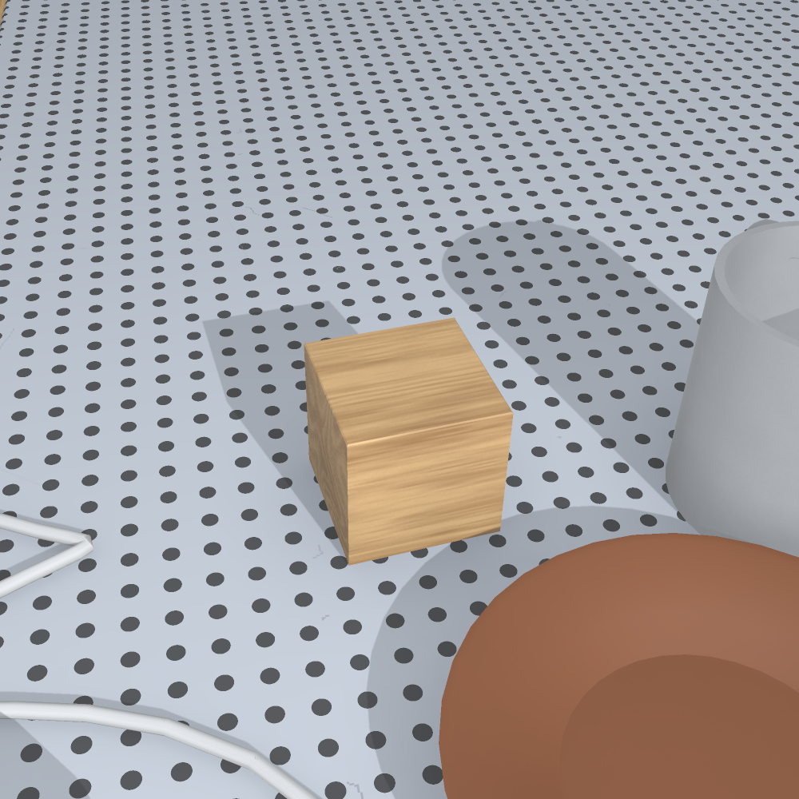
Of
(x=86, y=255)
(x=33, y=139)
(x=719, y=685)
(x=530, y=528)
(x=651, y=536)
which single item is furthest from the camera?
(x=33, y=139)

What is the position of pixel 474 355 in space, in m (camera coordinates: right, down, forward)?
(0.024, -0.014, 0.349)

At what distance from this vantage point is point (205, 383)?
0.419m

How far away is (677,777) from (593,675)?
0.037m

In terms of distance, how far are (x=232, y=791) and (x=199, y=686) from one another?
0.117 feet

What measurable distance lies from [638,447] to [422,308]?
0.117 metres

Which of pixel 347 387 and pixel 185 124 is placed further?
pixel 185 124

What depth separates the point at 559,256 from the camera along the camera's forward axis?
49.6 centimetres

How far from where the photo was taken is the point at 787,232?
0.354 meters

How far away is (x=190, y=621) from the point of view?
1.082ft

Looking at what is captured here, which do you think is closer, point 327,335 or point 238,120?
point 327,335

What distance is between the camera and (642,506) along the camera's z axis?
37.1cm

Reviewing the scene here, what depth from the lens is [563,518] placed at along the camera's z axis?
1.202 ft

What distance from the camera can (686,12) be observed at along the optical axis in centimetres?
74.5

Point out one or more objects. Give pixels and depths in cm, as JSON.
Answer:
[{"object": "mug", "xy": [744, 397], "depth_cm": 32.2}]

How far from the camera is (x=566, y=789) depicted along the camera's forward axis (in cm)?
28.4

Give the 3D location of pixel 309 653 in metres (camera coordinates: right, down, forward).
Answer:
(-0.027, 0.076, 0.321)

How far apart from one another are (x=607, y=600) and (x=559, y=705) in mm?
37
